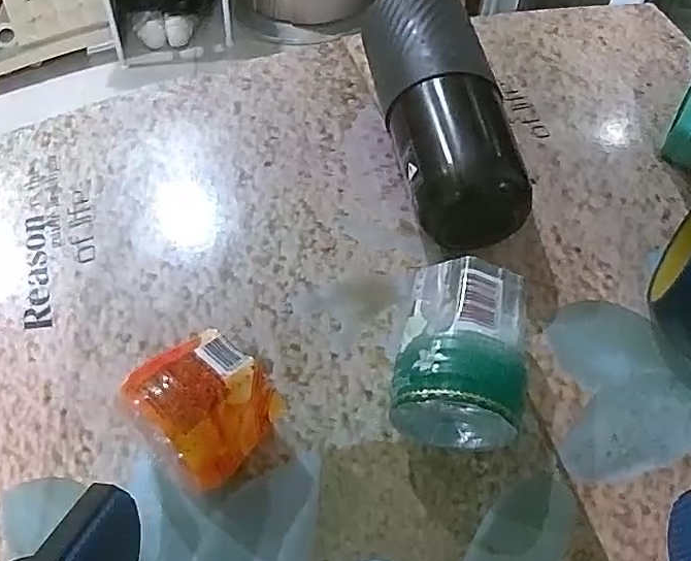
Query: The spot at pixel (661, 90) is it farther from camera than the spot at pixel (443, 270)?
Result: Yes.
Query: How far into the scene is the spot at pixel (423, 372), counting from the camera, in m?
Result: That's 0.271 m.
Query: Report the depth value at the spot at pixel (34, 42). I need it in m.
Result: Its depth is about 1.506 m.
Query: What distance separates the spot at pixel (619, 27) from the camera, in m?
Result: Its depth is about 0.512 m.
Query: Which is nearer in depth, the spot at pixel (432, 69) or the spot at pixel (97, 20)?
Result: It's the spot at pixel (432, 69).
